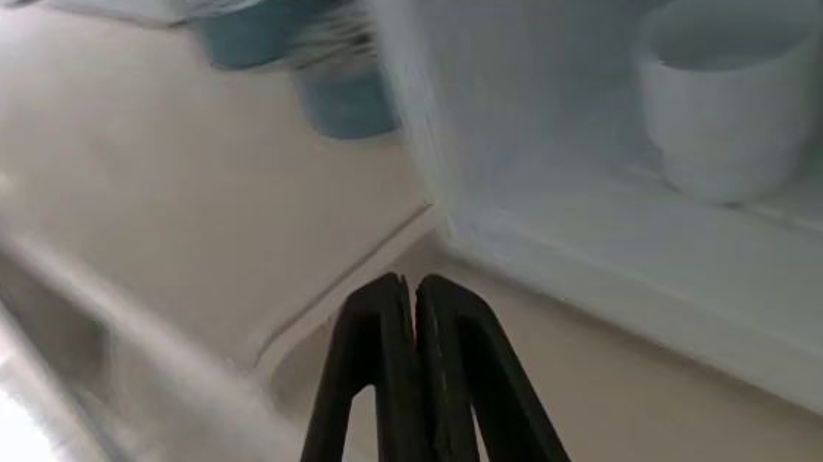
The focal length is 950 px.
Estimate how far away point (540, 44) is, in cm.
49.2
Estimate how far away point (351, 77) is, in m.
0.684
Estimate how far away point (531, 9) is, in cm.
47.8
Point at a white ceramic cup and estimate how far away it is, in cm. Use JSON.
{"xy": [731, 38], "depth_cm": 42.9}
